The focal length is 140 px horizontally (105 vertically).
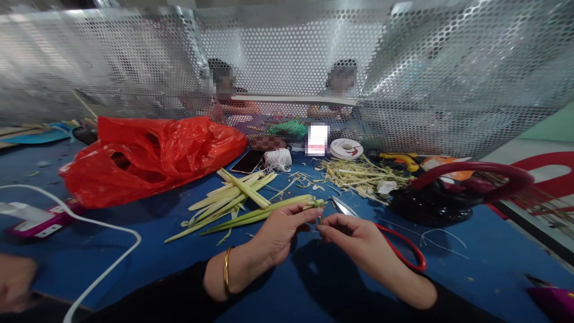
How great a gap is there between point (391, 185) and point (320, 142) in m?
0.289

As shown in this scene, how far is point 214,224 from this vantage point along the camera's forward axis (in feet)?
0.995

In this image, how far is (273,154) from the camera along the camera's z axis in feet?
1.475

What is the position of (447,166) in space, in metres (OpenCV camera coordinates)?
(0.287, 0.012, 0.244)

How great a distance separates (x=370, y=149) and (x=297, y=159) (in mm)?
288

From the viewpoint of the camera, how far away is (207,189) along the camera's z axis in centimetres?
40.0

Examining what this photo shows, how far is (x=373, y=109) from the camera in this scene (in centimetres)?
49.5

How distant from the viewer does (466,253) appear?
0.268m

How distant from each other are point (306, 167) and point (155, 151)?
416 mm

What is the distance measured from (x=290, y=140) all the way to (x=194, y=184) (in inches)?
16.36

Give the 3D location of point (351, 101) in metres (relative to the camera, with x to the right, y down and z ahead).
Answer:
(0.205, -0.242, 0.419)

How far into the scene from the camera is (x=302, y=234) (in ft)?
0.947

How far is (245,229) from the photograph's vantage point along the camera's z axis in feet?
0.979

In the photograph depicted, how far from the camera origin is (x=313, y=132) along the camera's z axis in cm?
52.3

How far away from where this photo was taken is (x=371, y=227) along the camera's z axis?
7.58 inches

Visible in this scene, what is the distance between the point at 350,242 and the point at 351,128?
0.490 meters

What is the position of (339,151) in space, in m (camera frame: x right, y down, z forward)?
(0.195, -0.048, 0.483)
